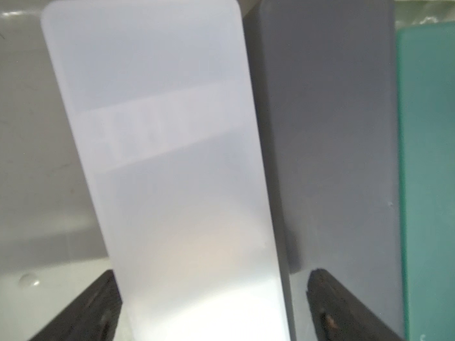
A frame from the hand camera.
Aligning the TCP with the teal case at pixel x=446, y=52 requires a shift to the right.
In the gripper's forward direction, the gap from the tips to the teal case measures 60 mm.
Measured in the wrist cam image, the teal case's vertical distance from the end effector's aim line is 83 mm up.
